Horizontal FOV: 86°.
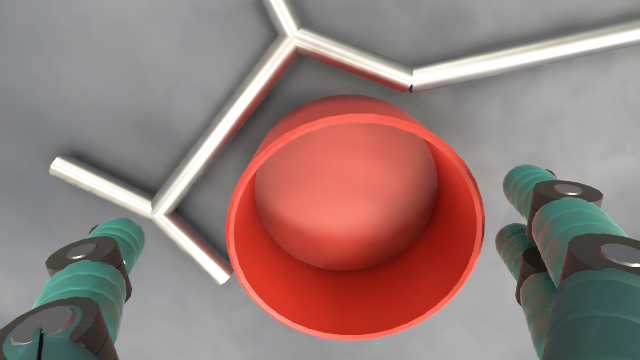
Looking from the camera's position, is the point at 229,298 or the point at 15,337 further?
the point at 229,298

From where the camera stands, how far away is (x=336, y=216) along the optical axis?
0.601 feet

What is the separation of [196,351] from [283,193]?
0.413ft

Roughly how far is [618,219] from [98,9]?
0.277 m

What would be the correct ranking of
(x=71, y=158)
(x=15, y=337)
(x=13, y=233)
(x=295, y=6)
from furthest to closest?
(x=13, y=233) → (x=71, y=158) → (x=295, y=6) → (x=15, y=337)

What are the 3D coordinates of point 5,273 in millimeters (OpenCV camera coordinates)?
(-181, 54, 199)

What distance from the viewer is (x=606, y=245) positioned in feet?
0.226

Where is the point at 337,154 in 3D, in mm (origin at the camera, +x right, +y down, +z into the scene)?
(9, -13, 171)

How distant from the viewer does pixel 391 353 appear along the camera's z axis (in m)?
0.222

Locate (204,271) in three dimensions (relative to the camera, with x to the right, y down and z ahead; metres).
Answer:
(-0.062, 0.049, 0.187)

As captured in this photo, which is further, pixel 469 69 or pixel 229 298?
pixel 229 298

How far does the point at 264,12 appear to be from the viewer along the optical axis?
0.151 metres

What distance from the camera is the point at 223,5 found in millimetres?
150

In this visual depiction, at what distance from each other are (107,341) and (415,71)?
5.58 inches

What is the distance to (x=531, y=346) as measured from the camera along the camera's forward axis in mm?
220

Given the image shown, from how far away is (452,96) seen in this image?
164 mm

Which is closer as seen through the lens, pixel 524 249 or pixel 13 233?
pixel 524 249

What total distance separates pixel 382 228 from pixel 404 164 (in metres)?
0.037

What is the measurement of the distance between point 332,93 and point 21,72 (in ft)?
0.471

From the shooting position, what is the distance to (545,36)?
0.149m

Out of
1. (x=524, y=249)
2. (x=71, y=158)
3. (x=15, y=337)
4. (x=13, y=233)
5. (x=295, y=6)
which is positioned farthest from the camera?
(x=13, y=233)

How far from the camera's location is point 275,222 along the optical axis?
0.184 metres

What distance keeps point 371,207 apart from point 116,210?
136mm
